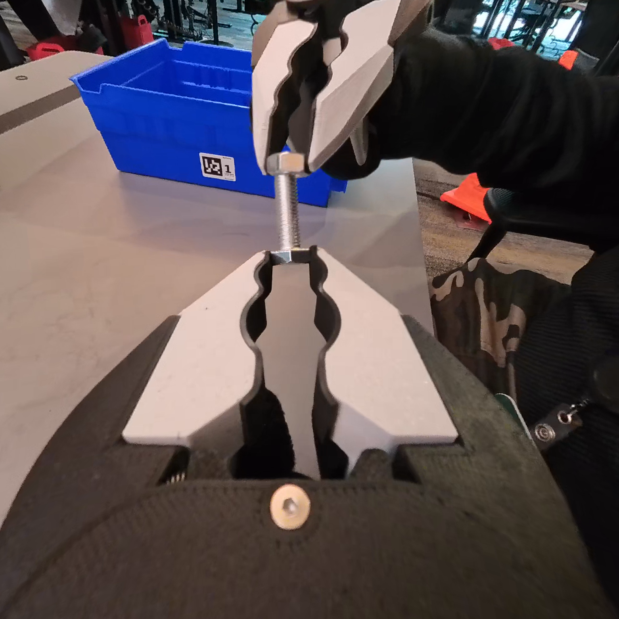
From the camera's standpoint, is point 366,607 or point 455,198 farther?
point 455,198

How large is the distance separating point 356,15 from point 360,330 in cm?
15.9

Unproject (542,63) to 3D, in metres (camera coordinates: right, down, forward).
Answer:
(0.188, -0.200, 0.254)

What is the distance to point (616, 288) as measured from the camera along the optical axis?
0.19 m

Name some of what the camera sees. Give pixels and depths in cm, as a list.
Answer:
- bolt [288,209]: 12.5 cm
- grey bench [35,275]: 26.3 cm
- blue bin [175,119]: 30.7 cm
- nut [286,163]: 12.1 cm

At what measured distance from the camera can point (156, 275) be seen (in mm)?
282

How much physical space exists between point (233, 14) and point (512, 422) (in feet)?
21.54

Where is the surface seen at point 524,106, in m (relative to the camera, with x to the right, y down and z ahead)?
(0.174, -0.166, 0.256)

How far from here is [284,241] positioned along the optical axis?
0.13 m

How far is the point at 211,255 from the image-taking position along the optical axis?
0.31m

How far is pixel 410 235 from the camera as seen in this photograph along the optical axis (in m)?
0.37

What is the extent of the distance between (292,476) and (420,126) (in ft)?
0.90

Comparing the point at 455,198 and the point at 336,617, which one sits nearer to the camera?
the point at 336,617

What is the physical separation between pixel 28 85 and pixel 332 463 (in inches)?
29.85

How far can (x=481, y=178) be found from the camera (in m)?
0.31

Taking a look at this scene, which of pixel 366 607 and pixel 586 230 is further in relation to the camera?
pixel 586 230

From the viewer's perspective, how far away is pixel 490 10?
4.16 m

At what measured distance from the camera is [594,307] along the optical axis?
20.2cm
